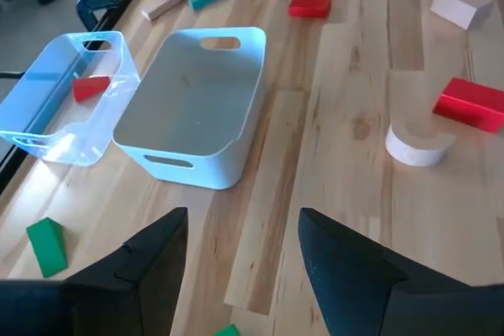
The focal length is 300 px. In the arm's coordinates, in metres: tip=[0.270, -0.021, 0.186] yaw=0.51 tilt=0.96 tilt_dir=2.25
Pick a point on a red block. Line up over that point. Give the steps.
Red block: at (478, 105)
Spot straight below the gripper: (286, 313)
Gap right in the picture ≈ 0.218 m
Gap up in the picture ≈ 0.179 m
Picture right, in the arm's axes = (cos(yaw), sin(yaw)) = (cos(0.51), sin(0.51)) = (0.873, 0.488)
Picture up, in the arm's axes = (-sin(yaw), cos(yaw)) = (-0.488, 0.873)
Move = gap right × picture right + gap up × picture up = 0.218 × (0.873, 0.488) + 0.179 × (-0.488, 0.873) = (0.103, 0.263) m
New position = tip + move = (0.270, -0.021) + (0.103, 0.263) = (0.373, 0.242) m
Length of the move = √(0.103² + 0.263²) = 0.282 m
Lined up before moving (within 0.02 m)? 0.282 ≥ 0.02, so no
